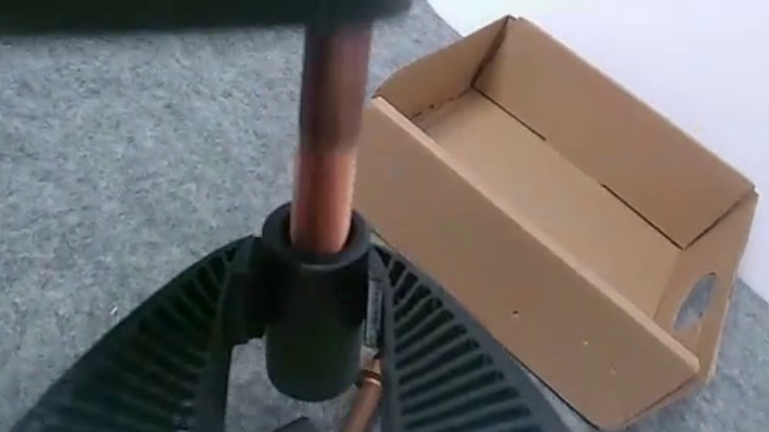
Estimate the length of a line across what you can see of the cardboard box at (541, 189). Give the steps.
Real span ≈ 19.3 cm
Edges: (403, 69), (719, 344)
Span in the image = √((719 - 403)² + (344 - 69)²) = 419 px
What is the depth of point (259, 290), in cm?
12.2
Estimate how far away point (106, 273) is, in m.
0.282
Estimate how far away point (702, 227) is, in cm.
43.7
